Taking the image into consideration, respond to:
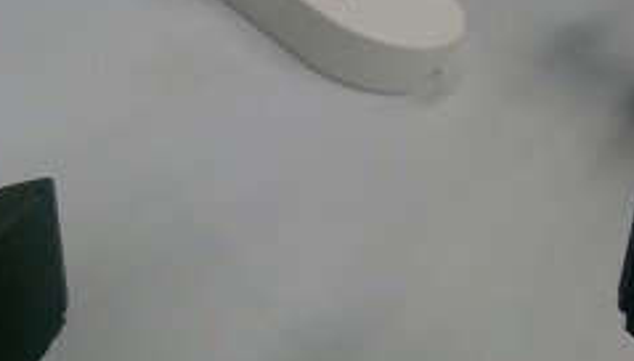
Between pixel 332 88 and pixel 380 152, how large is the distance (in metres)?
0.044

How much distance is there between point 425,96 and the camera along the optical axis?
11.91 inches

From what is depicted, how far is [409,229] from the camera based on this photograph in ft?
0.773

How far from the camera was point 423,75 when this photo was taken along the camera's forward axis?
292mm

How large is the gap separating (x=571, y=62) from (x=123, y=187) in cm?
30.2

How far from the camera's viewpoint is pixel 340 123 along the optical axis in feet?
0.879

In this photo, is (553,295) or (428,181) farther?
(428,181)

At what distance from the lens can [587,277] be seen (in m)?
0.248

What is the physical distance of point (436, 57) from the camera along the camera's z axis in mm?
287

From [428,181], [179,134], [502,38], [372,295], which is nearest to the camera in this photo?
[372,295]

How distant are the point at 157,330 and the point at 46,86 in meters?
0.117

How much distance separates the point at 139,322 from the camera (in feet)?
0.576

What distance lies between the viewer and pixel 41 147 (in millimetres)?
207

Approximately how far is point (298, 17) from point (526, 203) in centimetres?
13.9

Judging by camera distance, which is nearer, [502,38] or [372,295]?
[372,295]

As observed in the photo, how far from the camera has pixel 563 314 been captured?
23.0 cm

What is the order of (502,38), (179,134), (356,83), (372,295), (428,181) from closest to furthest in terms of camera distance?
(372,295) < (179,134) < (428,181) < (356,83) < (502,38)

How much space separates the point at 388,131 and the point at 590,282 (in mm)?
107

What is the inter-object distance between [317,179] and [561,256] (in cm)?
11.0

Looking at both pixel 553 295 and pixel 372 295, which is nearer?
pixel 372 295

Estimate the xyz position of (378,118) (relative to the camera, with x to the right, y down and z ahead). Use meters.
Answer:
(0.029, -0.030, 0.278)

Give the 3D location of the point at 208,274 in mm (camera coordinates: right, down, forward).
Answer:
(-37, 32, 194)

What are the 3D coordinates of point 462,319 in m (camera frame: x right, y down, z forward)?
(0.053, 0.051, 0.214)
